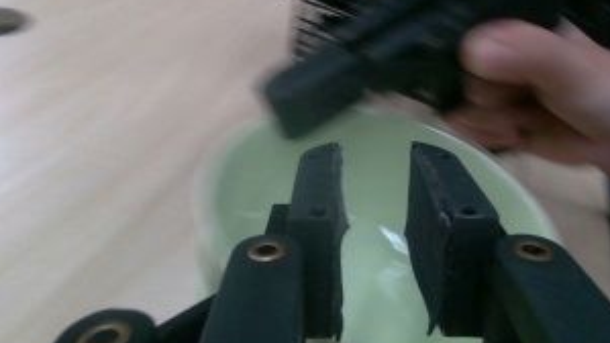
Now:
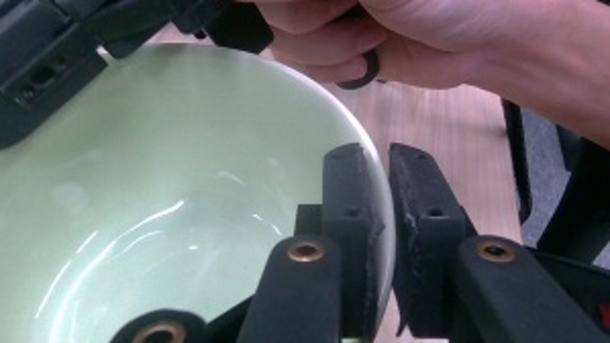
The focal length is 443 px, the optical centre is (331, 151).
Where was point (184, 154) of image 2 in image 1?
[374, 176]
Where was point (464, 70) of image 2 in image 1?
[596, 147]
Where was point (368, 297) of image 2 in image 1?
on the gripper
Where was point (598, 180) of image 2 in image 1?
out of view
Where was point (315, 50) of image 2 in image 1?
[484, 115]
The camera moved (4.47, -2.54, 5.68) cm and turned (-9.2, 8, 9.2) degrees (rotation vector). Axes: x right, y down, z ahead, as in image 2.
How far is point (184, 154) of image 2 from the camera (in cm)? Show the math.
Match in image 1: (374, 176)
Lens distortion: small
Without the rotation = (374, 176) rotated by (9.2, -8, -9.2) degrees = (310, 103)
Disparity in x = 310 - 184 = 126 px
Pixels from centre = 310 - 331 = -21 px
Depth = (focal length * move right - pixels from centre * move ahead) / disparity = (443 * 4.47 - (-21) * 5.68) / 126 = (1980.21 - (-119.28)) / 126 = 2099.49 / 126 = 16.7 cm
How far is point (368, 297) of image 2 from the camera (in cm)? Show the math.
Match in image 1: it moves with the camera, so can't triangulate
Depth: about 7.6 cm
